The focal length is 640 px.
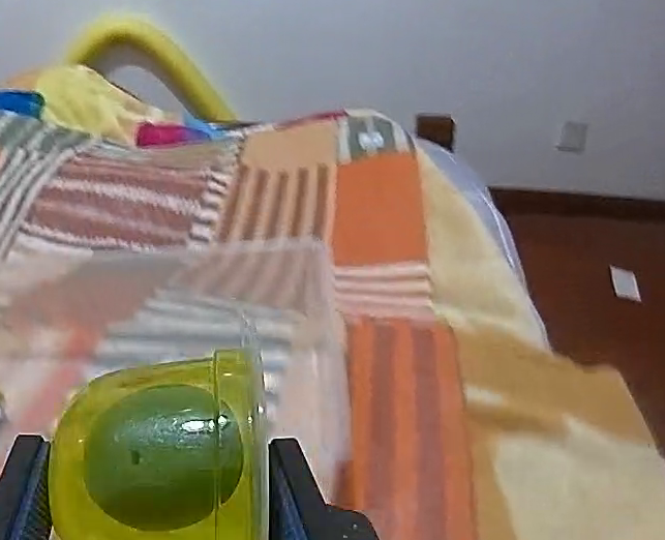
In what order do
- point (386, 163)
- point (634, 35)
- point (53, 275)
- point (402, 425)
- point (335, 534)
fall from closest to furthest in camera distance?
1. point (335, 534)
2. point (402, 425)
3. point (53, 275)
4. point (386, 163)
5. point (634, 35)

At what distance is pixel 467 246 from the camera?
61.2cm

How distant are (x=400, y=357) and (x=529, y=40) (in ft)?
4.973

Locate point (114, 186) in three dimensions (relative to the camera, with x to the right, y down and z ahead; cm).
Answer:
(-23.7, -9.4, 67.2)

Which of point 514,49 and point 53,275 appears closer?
point 53,275

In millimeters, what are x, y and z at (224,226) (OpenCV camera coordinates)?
(-112, -46, 666)

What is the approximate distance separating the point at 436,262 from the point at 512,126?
1303 millimetres

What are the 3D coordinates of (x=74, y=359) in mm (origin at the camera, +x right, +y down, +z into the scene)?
(-161, 57, 377)

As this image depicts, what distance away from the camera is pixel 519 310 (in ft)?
1.864

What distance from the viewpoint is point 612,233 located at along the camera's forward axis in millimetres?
1832

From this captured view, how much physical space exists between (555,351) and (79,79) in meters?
1.105

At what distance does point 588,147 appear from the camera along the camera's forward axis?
5.930 feet

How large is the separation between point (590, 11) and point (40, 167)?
1525 millimetres

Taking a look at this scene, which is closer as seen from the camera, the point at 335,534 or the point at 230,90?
the point at 335,534

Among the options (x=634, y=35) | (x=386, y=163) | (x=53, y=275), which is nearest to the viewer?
(x=53, y=275)

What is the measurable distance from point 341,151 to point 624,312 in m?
1.075

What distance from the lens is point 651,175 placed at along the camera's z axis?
1872 mm

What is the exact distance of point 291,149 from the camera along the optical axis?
2.543 ft

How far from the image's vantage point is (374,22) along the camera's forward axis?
5.161 feet

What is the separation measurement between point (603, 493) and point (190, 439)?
0.876ft

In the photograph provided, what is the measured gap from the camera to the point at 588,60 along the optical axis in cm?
166.1

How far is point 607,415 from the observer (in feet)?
1.127

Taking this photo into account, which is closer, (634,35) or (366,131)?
(366,131)
